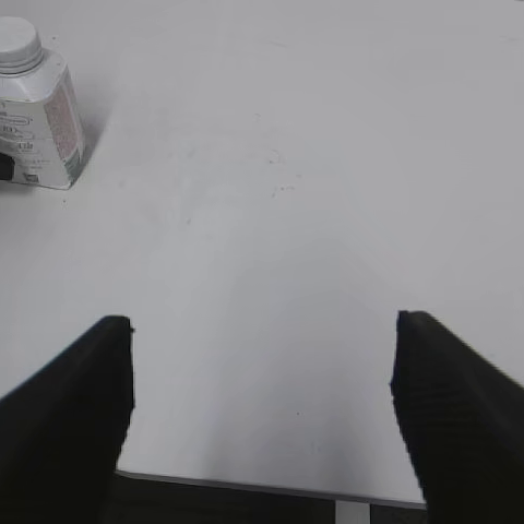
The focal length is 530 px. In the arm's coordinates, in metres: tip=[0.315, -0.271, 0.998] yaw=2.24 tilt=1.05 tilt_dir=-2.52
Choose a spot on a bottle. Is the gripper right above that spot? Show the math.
Bottle: at (30, 124)
Going straight down, the gripper lands at: (228, 521)
Offset right in the picture ≈ -0.151 m
Offset up in the picture ≈ 0.247 m
Picture right, in the arm's axes = (cos(yaw), sin(yaw)) = (cos(2.24), sin(2.24)) = (-0.620, 0.784)
Picture up, in the arm's axes = (-sin(yaw), cos(yaw)) = (-0.784, -0.620)
Move = offset right × picture right + offset up × picture up = -0.151 × (-0.620, 0.784) + 0.247 × (-0.784, -0.620) = (-0.100, -0.272) m
New position = tip + move = (0.315, -0.271) + (-0.100, -0.272) = (0.215, -0.543) m
Distance to move = √((-0.100)² + (-0.272)²) = 0.290 m
Lined up (within 0.02 m)? 0.290 ≥ 0.02, so no
